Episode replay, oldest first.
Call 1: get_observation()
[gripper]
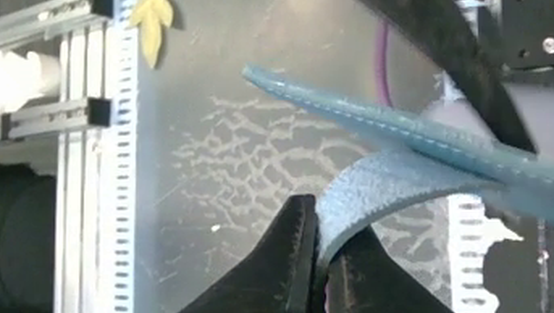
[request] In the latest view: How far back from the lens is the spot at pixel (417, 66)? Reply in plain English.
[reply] The camera is 20.6 inches from the spot at pixel (417, 66).
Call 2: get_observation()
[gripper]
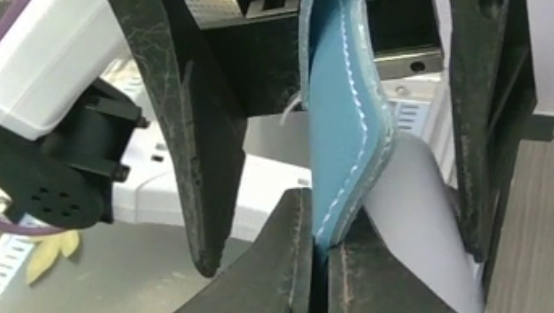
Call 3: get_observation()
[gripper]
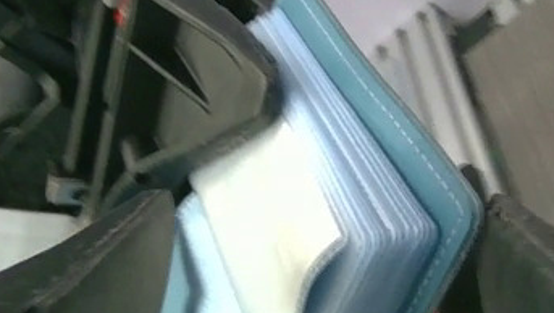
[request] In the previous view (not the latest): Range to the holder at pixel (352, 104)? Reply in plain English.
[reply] That's 4.2 inches.
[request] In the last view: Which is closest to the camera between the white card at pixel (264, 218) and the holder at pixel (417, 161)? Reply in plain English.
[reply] It's the holder.
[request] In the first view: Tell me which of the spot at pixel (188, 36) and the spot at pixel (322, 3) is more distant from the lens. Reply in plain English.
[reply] The spot at pixel (188, 36) is further.
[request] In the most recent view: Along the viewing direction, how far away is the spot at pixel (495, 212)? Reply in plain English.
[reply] It's about 5.0 inches away.
